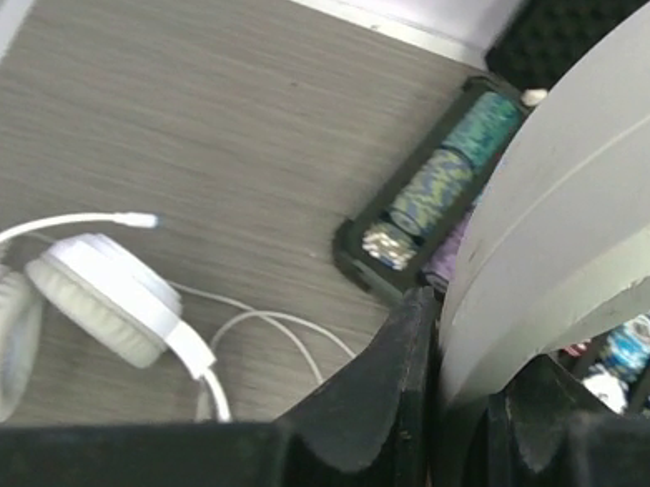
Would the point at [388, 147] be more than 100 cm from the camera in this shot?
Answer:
no
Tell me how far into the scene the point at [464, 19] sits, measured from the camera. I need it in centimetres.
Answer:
Looks like 66.2 cm.
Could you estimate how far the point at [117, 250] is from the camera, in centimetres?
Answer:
The camera is 50.2 cm from the point at [117, 250].
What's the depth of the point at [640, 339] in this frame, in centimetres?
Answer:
It's about 55.4 cm away.
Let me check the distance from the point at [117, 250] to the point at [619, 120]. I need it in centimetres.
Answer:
Somewhere around 45.4 cm.
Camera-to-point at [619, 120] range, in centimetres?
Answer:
Its depth is about 7.9 cm.
